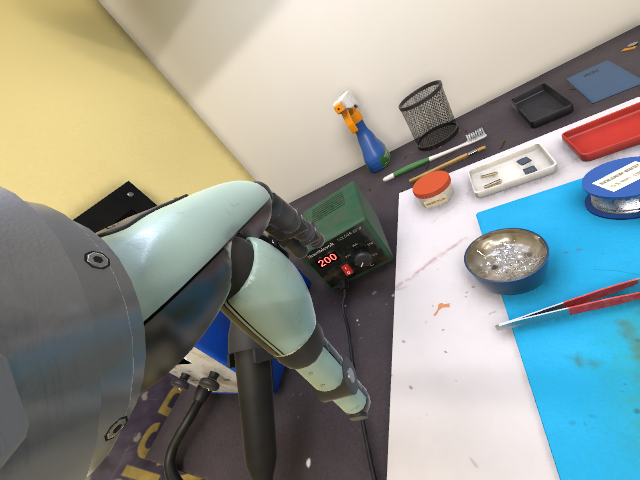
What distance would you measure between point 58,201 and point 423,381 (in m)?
0.567

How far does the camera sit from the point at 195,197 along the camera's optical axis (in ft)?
0.307

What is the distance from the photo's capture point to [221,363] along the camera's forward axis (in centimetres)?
28.7

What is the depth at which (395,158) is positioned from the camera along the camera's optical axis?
601 mm

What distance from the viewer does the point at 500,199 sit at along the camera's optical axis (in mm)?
326

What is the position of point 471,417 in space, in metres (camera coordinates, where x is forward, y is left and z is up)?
(0.197, -0.112, -0.131)

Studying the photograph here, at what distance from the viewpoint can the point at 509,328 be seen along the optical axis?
0.220 meters

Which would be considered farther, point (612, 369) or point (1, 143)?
point (1, 143)

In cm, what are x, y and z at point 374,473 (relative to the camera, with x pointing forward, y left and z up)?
(21.1, -4.3, -18.5)

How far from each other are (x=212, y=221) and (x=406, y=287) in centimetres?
27.8

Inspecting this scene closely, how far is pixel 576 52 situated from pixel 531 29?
0.090 metres

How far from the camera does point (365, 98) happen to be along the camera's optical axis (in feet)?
1.912

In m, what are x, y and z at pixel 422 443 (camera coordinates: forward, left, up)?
(0.203, -0.078, -0.155)

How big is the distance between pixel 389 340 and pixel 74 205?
0.524 meters

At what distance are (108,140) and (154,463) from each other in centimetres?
56.0

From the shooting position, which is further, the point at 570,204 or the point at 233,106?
the point at 233,106

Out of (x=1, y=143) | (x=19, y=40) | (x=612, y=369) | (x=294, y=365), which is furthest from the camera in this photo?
(x=19, y=40)

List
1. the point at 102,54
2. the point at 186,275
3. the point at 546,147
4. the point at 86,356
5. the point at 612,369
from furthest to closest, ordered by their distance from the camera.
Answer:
the point at 102,54
the point at 546,147
the point at 612,369
the point at 186,275
the point at 86,356

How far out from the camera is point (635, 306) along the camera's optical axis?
0.605ft

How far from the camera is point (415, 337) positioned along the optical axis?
10.47 inches

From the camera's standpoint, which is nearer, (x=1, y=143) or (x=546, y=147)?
(x=546, y=147)

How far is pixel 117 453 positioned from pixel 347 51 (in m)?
0.777

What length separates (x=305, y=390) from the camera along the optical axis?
0.309m
